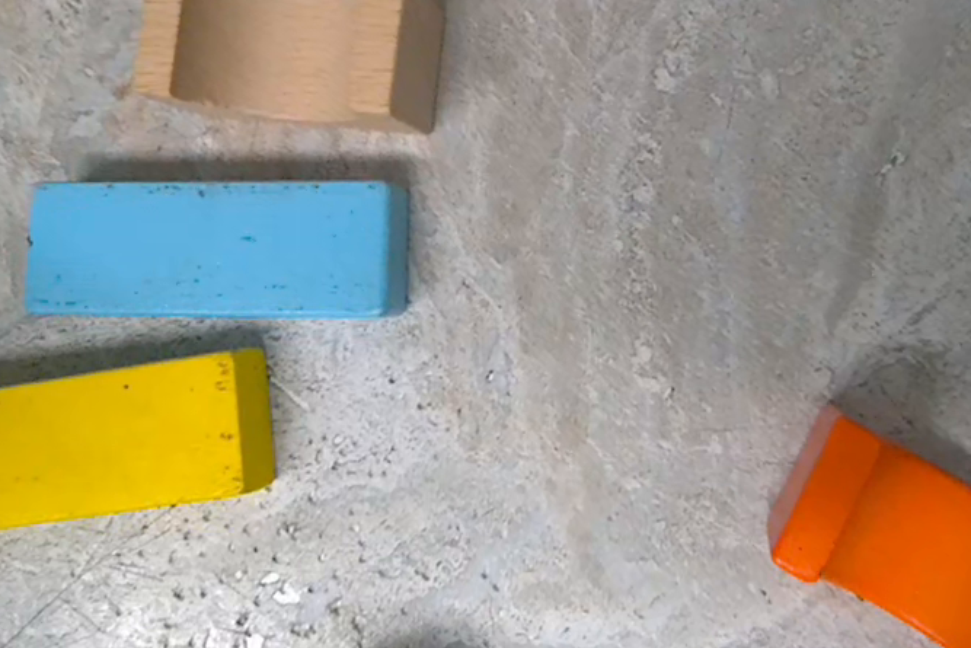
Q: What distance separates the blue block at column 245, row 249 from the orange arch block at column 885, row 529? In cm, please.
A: 15 cm.
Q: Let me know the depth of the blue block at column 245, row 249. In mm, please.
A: 221 mm.
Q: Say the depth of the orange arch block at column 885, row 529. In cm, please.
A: 20 cm.
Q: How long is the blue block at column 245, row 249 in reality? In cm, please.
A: 9 cm.
